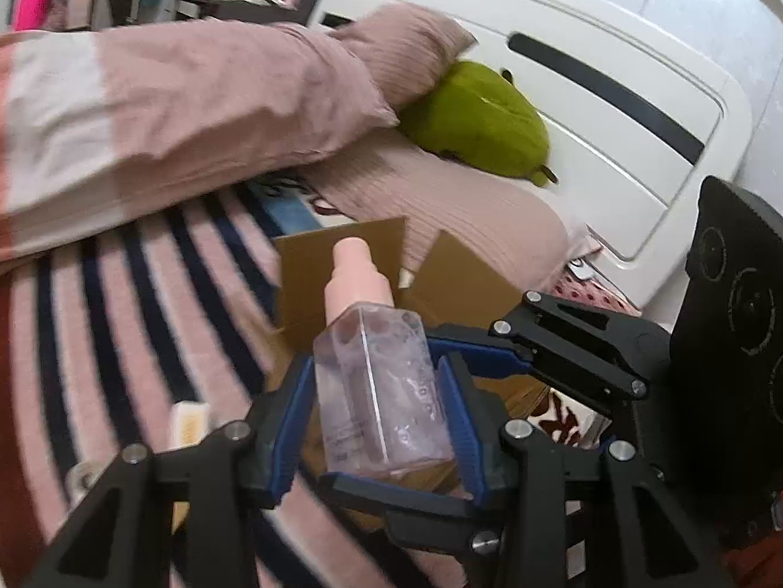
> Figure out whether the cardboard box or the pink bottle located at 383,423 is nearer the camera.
the pink bottle
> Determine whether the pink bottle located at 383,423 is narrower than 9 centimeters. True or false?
true
